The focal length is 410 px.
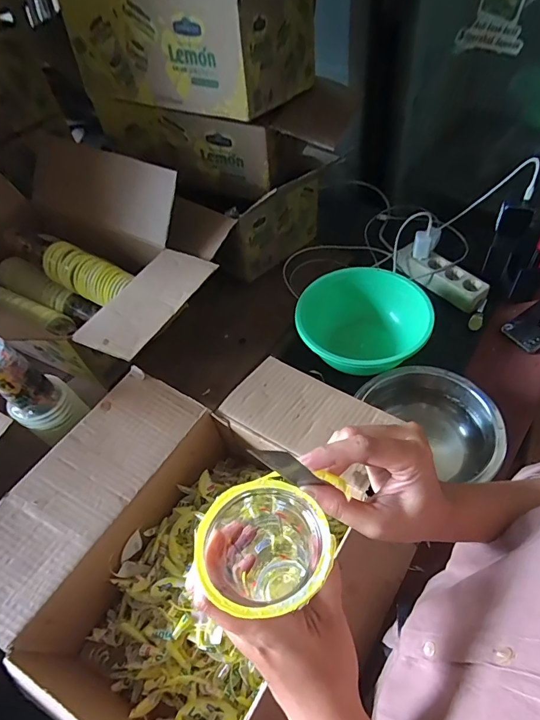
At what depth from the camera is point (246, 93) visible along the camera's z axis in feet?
2.368

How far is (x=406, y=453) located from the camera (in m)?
0.219

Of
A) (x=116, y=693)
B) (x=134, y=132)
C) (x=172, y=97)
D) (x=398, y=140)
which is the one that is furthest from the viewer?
(x=398, y=140)

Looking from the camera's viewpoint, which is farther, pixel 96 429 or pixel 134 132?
pixel 134 132

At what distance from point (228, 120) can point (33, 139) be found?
1.325ft

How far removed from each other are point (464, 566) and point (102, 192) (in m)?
0.844

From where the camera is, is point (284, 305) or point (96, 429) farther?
point (284, 305)

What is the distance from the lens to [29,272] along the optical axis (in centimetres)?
86.0

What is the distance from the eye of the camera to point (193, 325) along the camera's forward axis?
0.803m

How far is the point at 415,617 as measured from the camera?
0.942 ft

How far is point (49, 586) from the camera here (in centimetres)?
42.6

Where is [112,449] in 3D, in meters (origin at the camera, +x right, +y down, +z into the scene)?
(-0.191, 0.117, 0.522)

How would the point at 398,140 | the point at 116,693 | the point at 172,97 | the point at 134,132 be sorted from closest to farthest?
1. the point at 116,693
2. the point at 172,97
3. the point at 134,132
4. the point at 398,140

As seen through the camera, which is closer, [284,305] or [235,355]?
[235,355]

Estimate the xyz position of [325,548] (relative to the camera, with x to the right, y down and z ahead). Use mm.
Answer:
(29, 101, 201)

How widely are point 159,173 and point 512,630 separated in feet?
2.598

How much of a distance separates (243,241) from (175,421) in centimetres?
42.7

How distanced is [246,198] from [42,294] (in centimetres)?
41.9

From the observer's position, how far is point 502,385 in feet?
2.360

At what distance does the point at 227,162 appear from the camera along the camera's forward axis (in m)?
0.857

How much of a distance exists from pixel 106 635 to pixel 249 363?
497 millimetres

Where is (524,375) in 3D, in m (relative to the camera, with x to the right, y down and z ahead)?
(0.468, 0.030, 0.714)

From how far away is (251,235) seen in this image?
85.5 centimetres
